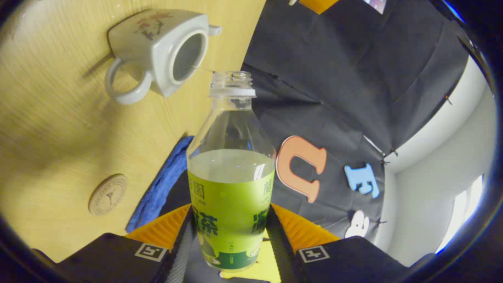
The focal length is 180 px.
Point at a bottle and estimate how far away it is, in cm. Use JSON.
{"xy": [231, 154], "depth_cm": 9.8}
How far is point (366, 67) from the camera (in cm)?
78.0
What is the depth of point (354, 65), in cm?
77.0
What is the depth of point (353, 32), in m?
0.751
